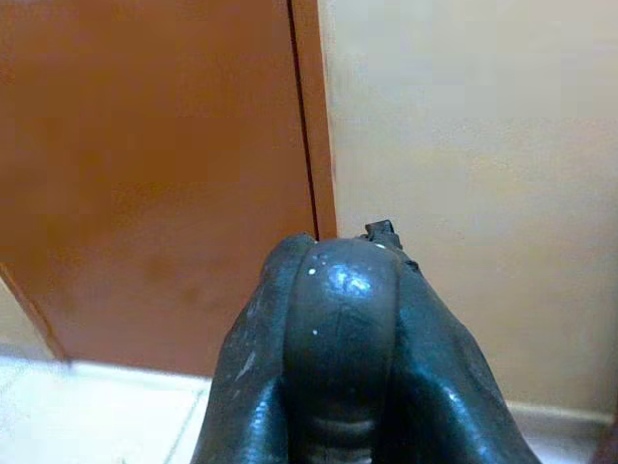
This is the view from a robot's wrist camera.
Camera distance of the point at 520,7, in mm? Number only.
429
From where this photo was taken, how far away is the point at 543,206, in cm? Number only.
56
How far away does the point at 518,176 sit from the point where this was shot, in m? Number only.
0.54
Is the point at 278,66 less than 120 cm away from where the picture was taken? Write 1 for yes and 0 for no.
1
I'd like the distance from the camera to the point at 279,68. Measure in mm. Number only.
543
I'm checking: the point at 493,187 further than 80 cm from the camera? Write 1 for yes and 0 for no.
0
